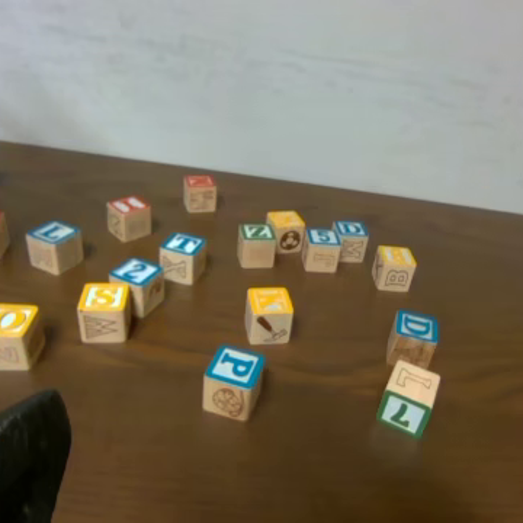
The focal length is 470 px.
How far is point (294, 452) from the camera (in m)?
0.277
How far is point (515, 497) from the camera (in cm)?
27.3
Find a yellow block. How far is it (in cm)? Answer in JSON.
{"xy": [269, 298], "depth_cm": 34.4}
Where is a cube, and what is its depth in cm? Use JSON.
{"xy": [237, 365], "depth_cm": 28.7}
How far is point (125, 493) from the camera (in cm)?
24.1
